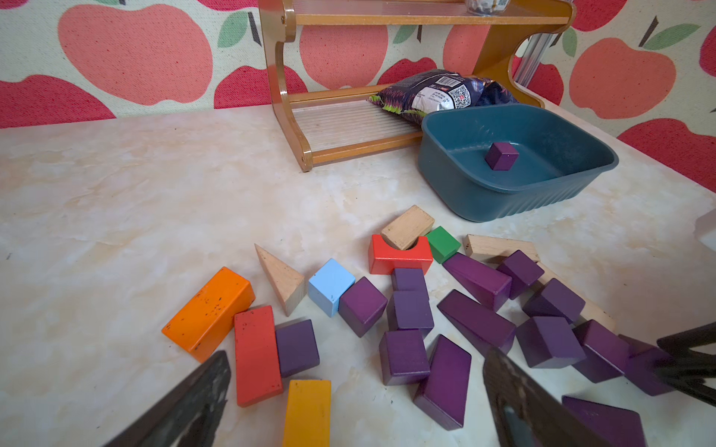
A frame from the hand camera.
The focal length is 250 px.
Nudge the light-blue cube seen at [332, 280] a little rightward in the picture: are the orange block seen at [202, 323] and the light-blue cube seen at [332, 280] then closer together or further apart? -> Further apart.
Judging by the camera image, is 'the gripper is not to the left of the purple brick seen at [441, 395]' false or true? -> False.
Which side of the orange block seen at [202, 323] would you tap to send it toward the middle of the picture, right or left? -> Left.
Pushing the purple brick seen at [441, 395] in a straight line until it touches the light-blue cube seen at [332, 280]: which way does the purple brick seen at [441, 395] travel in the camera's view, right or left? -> Left.
